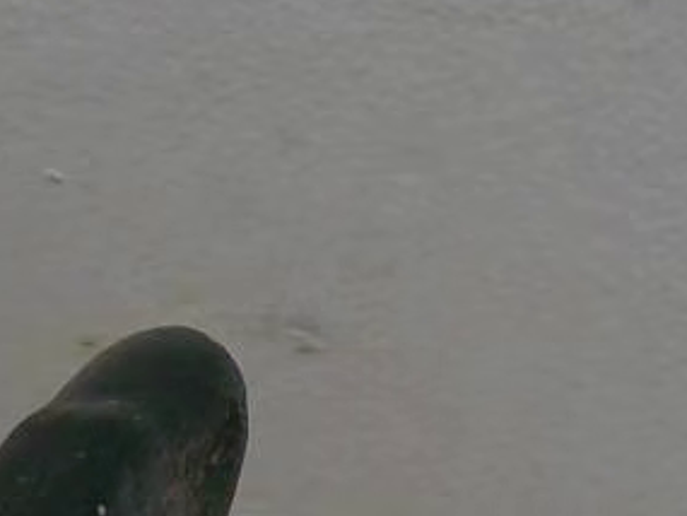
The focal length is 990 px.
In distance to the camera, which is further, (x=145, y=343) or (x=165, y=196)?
(x=165, y=196)

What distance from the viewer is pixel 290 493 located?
326mm

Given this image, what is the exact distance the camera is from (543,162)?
0.243 metres

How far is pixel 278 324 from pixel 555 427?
0.288ft

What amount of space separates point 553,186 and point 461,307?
46 mm

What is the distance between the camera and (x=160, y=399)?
8.6 cm

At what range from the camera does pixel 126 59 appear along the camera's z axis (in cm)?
27.0

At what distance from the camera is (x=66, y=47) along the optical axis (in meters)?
0.275

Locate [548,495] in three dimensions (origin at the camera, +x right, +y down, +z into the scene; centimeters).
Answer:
(6.3, 7.3, 29.0)

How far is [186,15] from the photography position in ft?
0.849

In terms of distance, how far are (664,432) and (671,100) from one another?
0.321ft

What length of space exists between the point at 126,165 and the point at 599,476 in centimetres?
16.4

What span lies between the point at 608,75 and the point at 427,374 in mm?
104

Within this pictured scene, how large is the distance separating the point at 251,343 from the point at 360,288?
0.142 ft

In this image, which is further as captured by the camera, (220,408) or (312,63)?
(312,63)

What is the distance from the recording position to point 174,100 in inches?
10.68

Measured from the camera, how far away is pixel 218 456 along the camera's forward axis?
0.312ft

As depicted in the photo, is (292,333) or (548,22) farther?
(292,333)

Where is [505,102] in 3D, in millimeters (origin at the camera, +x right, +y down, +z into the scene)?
(40, -38, 239)

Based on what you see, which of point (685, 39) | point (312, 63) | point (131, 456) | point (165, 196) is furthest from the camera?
point (165, 196)

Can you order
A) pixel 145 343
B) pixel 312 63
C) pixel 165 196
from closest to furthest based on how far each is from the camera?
1. pixel 145 343
2. pixel 312 63
3. pixel 165 196

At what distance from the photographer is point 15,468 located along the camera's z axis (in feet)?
0.240

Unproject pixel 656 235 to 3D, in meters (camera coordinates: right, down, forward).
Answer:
(0.080, -0.006, 0.240)
